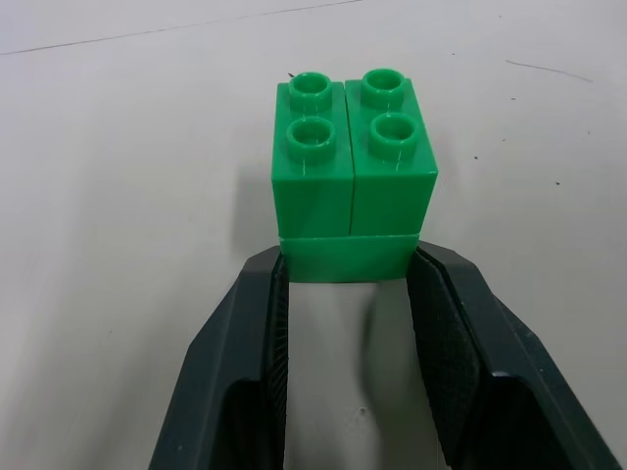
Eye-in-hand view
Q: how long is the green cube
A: About 0.049 metres.
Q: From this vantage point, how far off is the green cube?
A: About 0.076 metres.
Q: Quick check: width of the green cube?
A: About 0.032 metres.
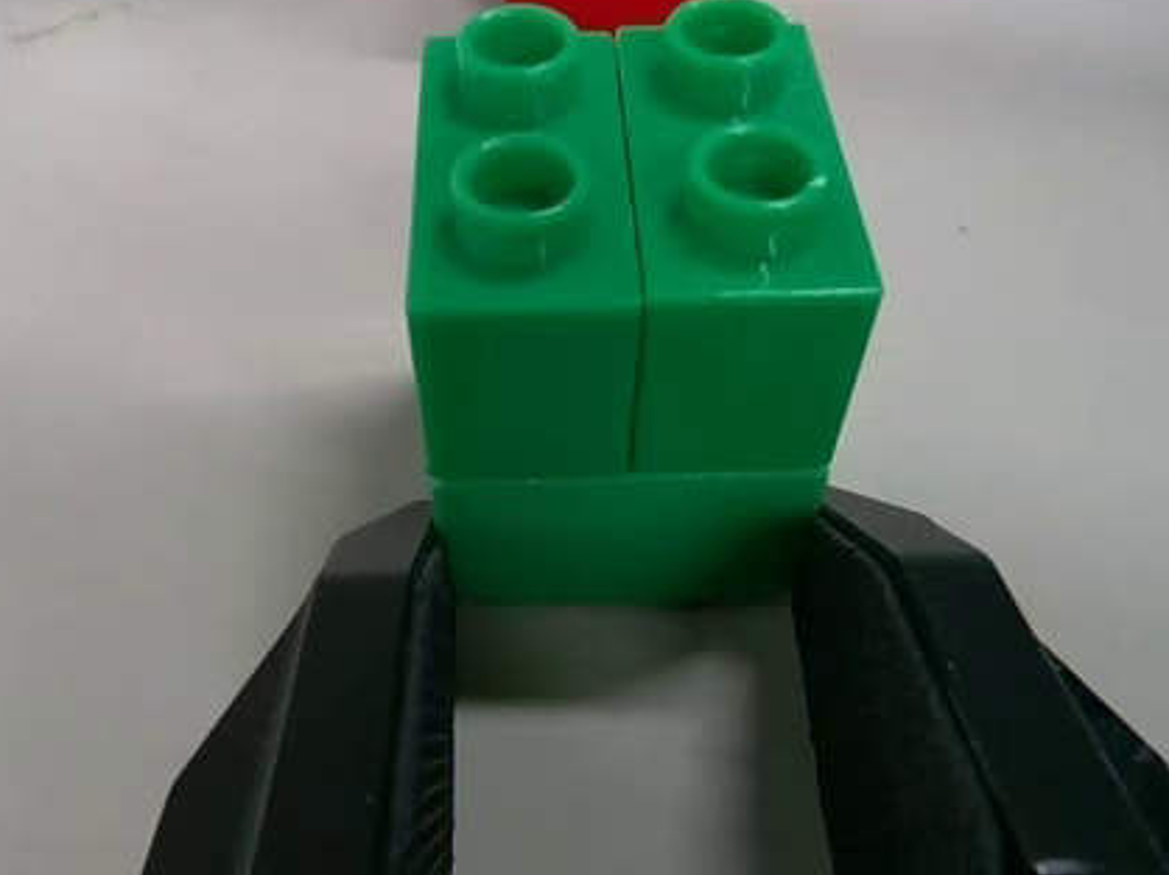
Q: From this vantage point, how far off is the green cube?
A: About 0.077 metres.
